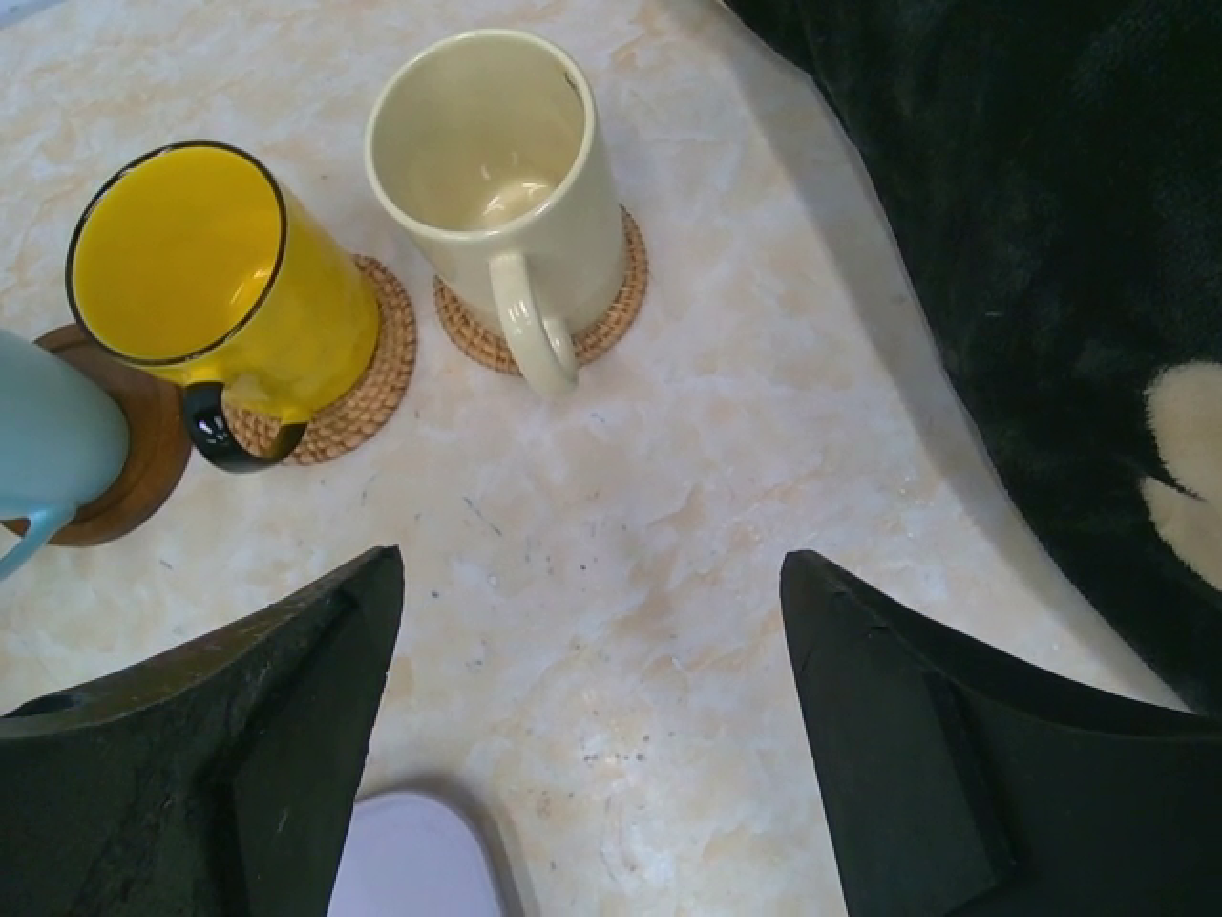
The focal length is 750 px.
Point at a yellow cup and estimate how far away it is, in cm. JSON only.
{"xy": [205, 277], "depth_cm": 32.4}
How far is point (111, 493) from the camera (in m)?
0.342
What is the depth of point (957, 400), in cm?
30.6
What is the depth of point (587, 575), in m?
0.313
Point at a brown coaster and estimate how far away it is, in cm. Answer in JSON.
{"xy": [472, 339], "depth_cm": 33.7}
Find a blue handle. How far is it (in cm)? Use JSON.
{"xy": [48, 520], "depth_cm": 31.2}
